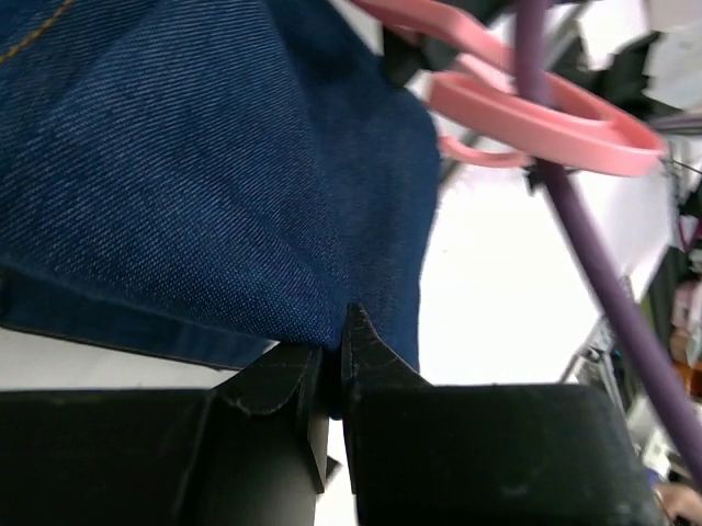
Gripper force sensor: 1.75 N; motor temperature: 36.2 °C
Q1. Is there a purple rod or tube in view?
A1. Yes, a purple rod runs down the right side of the photo.

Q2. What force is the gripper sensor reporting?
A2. 1.75 N

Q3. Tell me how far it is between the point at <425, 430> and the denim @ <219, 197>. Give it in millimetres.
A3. 120

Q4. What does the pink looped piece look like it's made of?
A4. Plastic, by the look of it

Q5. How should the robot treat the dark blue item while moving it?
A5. Keep a gentle but firm grip and lift it slowly so it doesn't snag on anything nearby.

